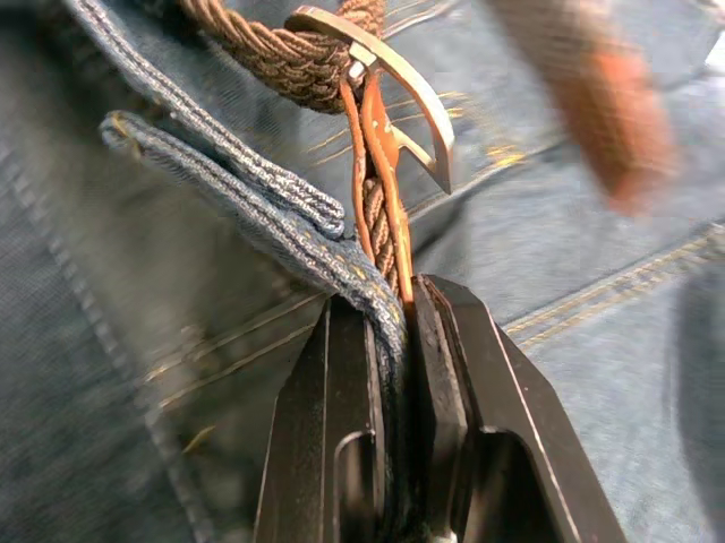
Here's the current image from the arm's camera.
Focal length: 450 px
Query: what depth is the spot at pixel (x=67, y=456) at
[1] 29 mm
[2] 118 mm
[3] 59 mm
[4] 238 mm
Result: 2
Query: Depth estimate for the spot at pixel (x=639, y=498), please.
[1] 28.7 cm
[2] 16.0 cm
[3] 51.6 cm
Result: 2
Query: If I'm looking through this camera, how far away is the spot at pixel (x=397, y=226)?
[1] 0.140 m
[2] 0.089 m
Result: 2
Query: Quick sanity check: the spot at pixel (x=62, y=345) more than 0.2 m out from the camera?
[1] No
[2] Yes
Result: 1
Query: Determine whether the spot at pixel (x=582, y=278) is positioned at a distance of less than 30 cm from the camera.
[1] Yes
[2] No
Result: 1
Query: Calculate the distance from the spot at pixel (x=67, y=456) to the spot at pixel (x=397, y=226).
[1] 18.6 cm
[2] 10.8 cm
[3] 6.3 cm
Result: 2
